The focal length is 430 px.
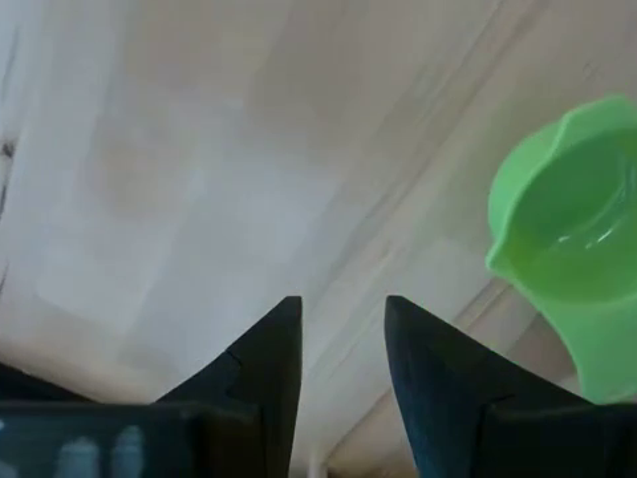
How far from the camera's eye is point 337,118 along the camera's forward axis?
6.02 inches

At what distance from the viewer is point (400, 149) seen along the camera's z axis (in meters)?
0.158

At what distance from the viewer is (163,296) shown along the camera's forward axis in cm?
19.1

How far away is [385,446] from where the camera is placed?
0.761ft

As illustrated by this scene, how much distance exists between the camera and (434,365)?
74 millimetres

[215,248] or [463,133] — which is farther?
[215,248]

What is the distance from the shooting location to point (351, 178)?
16.3 centimetres

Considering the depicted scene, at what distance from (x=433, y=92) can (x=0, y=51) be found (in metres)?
0.150

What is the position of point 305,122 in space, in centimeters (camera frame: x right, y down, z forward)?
(-0.5, -4.1, 15.4)

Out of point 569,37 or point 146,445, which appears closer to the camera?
point 146,445

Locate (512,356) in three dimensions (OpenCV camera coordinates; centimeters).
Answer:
(9.0, 5.5, 20.1)

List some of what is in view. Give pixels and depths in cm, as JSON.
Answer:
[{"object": "green cup", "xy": [605, 239], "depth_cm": 16.0}]

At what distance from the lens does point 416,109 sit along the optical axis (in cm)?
15.1

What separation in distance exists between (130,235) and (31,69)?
6.9 centimetres

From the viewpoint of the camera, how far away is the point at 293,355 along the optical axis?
0.269 feet

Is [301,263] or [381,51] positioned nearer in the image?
[381,51]

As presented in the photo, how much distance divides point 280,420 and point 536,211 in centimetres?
13.2

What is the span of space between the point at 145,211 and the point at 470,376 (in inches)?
5.68
